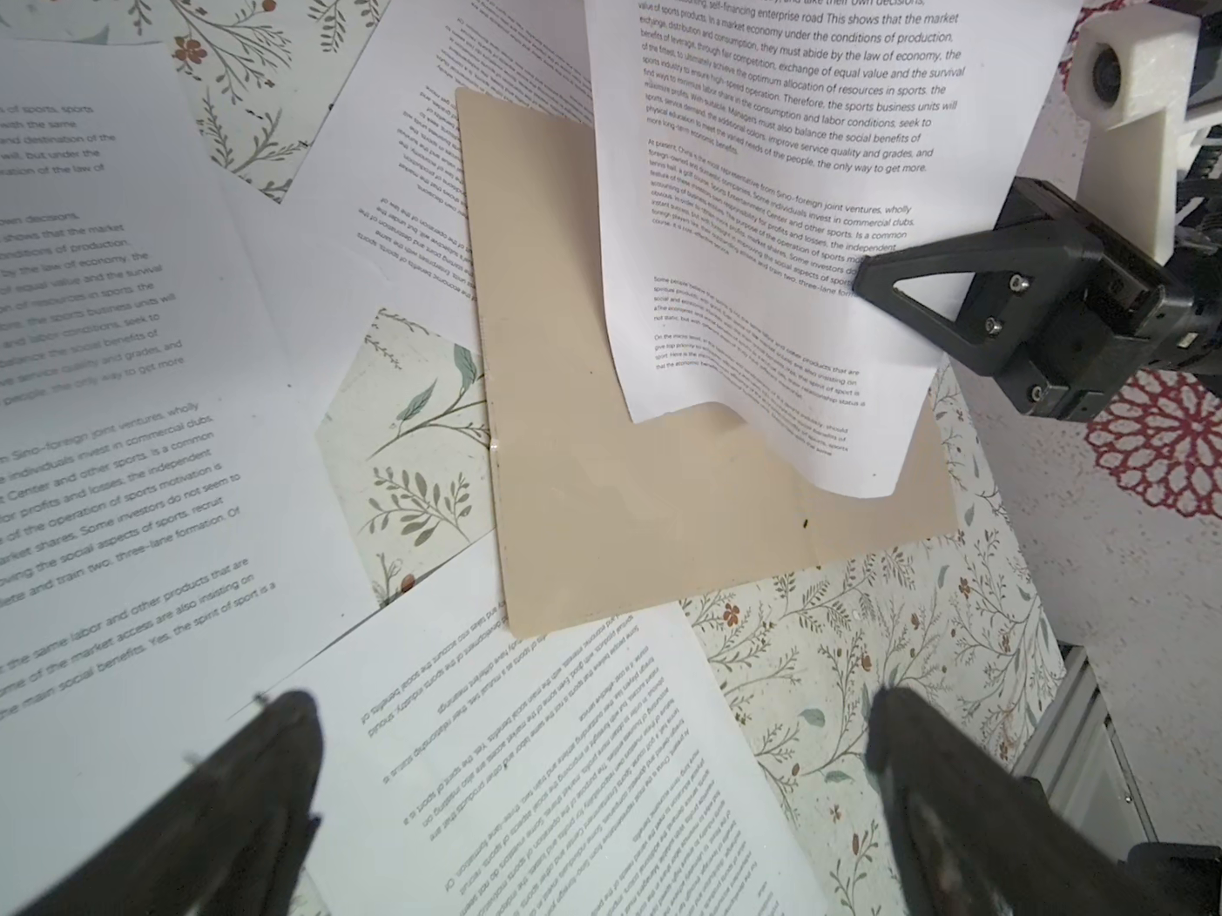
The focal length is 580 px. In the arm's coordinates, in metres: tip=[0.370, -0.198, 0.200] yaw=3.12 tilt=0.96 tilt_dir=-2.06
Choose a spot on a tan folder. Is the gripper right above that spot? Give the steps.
Tan folder: at (645, 515)
Where the gripper would land: (351, 665)
Gap right in the picture ≈ 0.158 m
Gap up in the picture ≈ 0.072 m
Picture right, in the arm's axes = (cos(yaw), sin(yaw)) = (cos(3.12), sin(3.12)) = (-1.000, 0.022)
Picture up, in the arm's axes = (-sin(yaw), cos(yaw)) = (-0.022, -1.000)
Move = gap right × picture right + gap up × picture up = 0.158 × (-1.000, 0.022) + 0.072 × (-0.022, -1.000) = (-0.160, -0.069) m
Goal = tip + move = (0.370, -0.198) + (-0.160, -0.069) = (0.210, -0.267) m
Length of the move = √((-0.160)² + (-0.069)²) = 0.174 m
Lined up (within 0.02 m)? 0.174 ≥ 0.02, so no
